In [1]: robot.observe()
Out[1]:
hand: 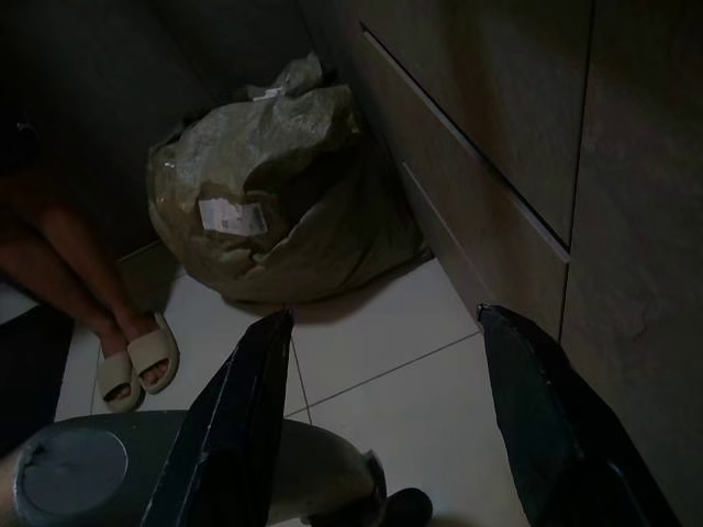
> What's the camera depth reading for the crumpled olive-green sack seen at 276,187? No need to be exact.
32 inches or so.
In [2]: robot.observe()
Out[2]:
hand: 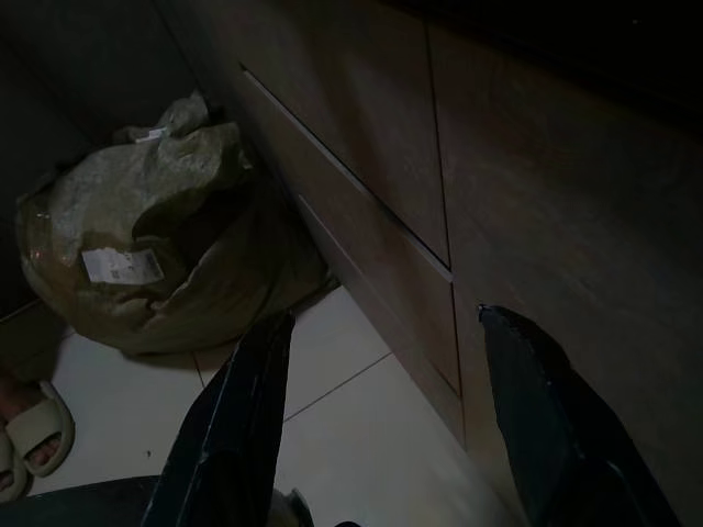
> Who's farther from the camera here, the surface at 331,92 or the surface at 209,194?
It would be the surface at 209,194.
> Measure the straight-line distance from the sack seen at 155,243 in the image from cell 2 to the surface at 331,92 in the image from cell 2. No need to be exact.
I get 21 inches.
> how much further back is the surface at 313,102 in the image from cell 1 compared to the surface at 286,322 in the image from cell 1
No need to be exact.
About 27 inches further away.
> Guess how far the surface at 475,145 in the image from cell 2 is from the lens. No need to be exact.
Estimated at 8 inches.
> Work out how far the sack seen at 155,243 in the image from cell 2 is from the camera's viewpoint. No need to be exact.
The sack seen at 155,243 in the image from cell 2 sits about 30 inches away.
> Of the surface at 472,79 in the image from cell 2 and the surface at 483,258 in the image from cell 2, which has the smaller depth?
The surface at 472,79 in the image from cell 2 is nearer.
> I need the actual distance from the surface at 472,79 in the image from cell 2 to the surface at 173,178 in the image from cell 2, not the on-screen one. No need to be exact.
Straight line: 27 inches.
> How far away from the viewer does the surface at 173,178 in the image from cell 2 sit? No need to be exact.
It's roughly 30 inches from the lens.
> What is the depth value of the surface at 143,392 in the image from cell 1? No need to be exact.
44 inches.
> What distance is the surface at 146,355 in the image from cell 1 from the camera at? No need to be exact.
I'd estimate 44 inches.
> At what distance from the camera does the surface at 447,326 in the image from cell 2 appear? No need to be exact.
That's 16 inches.
